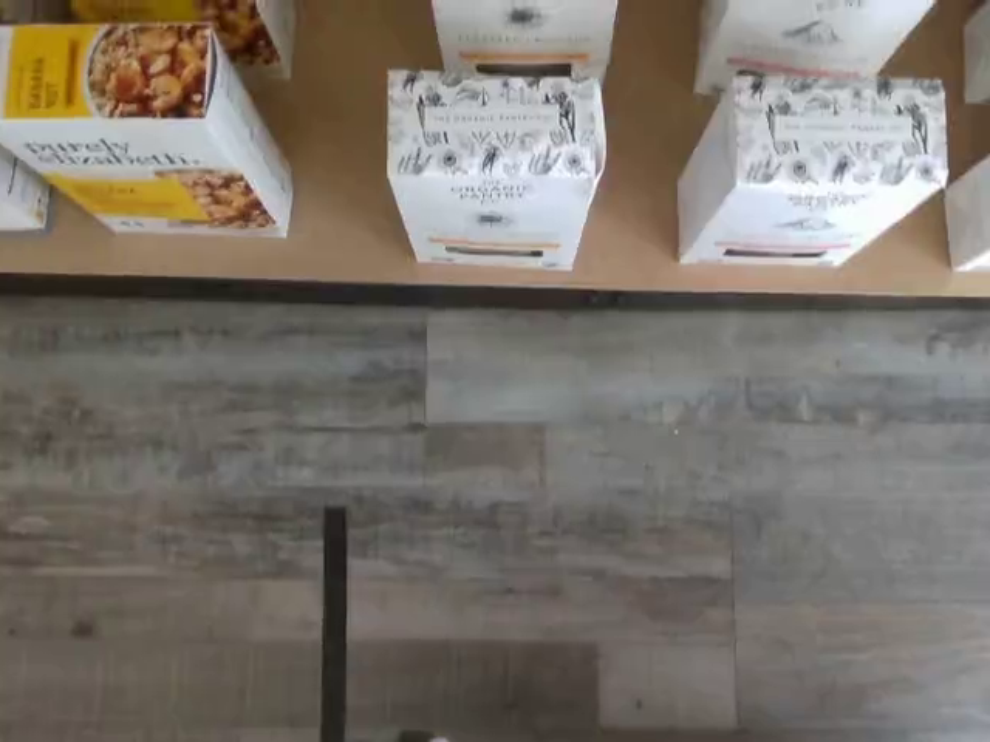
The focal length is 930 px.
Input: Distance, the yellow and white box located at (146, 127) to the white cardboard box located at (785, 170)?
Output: 0.358 m.
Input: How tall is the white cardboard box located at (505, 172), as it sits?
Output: 0.191 m.
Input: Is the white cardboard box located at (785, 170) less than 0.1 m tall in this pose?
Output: No.
